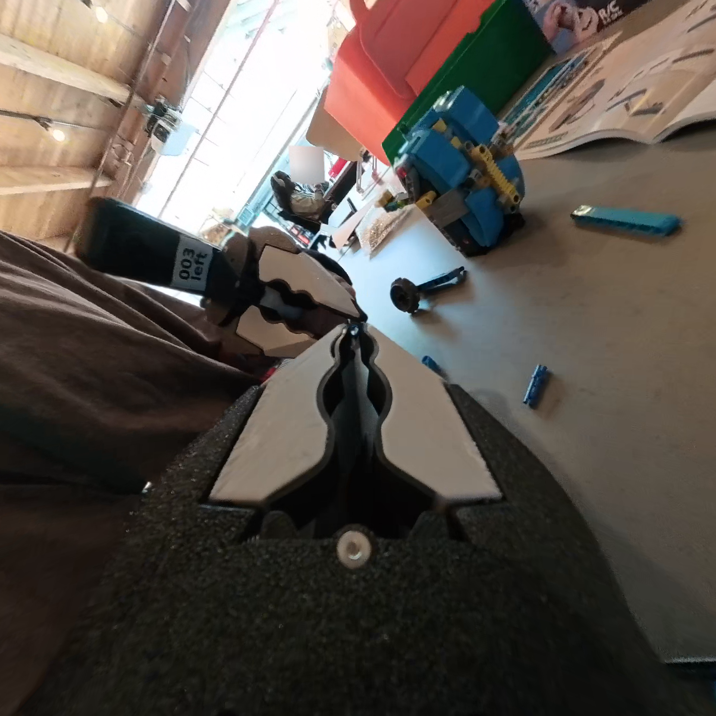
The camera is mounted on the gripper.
From the look of it, the surface at 148,57 is 353.6cm from the camera.
Going straight from the surface at 171,272 to the stick at 443,281 covers 23.3cm.
The long teal beam at 624,220 lies at a distance from the surface at 655,134 of about 8.6cm.
The camera depth at the surface at 655,134 is 20.3cm.
The straight-line distance between the surface at 23,540 and the surface at 324,50 is 642.6cm.
